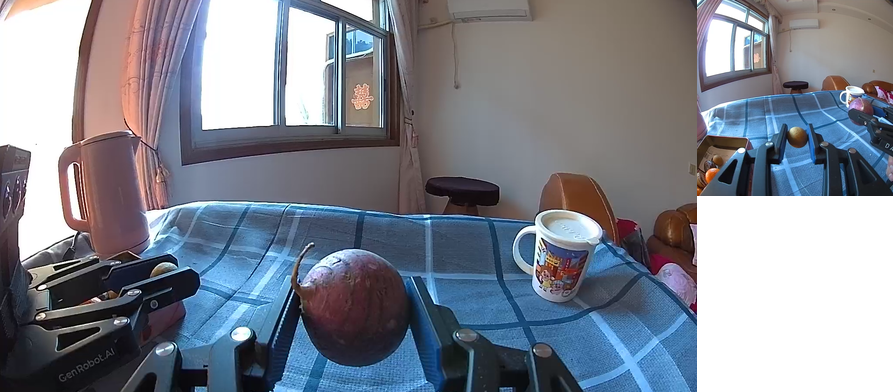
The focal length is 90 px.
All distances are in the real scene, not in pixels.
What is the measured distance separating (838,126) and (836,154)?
0.243 metres

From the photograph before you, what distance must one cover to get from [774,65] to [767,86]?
23.48 inches

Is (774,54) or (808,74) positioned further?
(808,74)

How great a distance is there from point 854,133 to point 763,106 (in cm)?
34.3

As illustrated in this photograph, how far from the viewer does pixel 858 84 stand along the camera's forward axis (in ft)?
7.160

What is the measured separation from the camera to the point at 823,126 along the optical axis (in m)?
0.278

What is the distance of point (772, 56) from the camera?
7.091ft

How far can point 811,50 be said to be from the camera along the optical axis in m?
2.215

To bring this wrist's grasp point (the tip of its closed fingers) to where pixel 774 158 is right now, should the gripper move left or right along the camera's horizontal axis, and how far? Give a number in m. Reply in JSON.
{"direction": "left", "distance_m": 0.020}

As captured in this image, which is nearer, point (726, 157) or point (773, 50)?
point (726, 157)

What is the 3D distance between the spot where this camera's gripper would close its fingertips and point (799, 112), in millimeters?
238

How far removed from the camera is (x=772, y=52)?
82.47 inches

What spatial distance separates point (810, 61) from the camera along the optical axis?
231.4 cm

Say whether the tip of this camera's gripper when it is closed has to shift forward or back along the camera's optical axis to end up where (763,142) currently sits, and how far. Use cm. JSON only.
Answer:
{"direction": "forward", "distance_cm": 8.7}

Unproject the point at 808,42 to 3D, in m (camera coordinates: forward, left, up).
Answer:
(2.158, -0.346, 1.501)

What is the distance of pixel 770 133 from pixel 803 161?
0.131 metres

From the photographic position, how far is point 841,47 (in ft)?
6.531

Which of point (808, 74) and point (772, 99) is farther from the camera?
point (808, 74)

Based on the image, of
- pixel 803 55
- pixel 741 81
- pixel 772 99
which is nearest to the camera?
pixel 772 99

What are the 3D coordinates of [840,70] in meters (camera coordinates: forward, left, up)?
(2.195, -1.231, 0.763)

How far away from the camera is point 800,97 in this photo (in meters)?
0.416

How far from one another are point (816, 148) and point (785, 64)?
2.603 meters

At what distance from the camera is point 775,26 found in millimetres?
1879

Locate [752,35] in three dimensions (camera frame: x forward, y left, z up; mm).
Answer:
(1403, 874, 1289)

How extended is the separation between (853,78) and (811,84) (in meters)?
1.226

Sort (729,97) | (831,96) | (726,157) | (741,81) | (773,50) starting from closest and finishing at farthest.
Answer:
1. (726,157)
2. (831,96)
3. (729,97)
4. (741,81)
5. (773,50)

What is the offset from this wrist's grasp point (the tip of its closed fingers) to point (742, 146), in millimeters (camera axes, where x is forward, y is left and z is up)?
(42, 127, -69)
